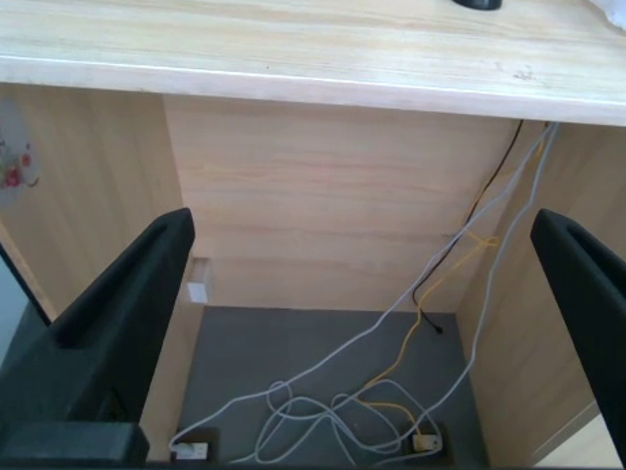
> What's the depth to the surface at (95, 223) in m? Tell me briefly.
0.59 metres or so.
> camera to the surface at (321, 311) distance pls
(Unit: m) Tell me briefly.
It's roughly 1.31 metres from the lens.
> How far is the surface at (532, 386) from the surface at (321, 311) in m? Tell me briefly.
It comes to 0.60 metres.
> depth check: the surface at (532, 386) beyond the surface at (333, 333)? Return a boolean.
false
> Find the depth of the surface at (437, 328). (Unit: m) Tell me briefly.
1.28 metres from the camera.
